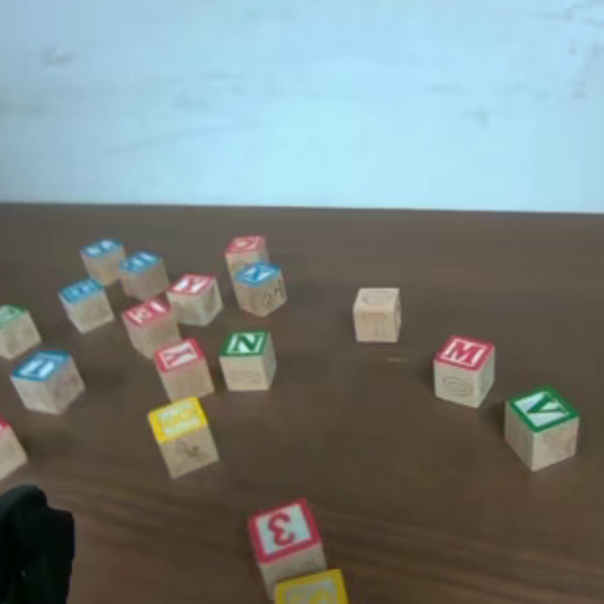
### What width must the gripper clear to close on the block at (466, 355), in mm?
37 mm.

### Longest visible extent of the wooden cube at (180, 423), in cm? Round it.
4 cm.

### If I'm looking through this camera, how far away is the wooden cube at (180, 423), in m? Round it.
0.38 m.

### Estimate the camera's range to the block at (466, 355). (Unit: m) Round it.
0.41 m.

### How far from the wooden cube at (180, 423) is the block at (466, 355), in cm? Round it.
18 cm.

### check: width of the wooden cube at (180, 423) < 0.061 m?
Yes.

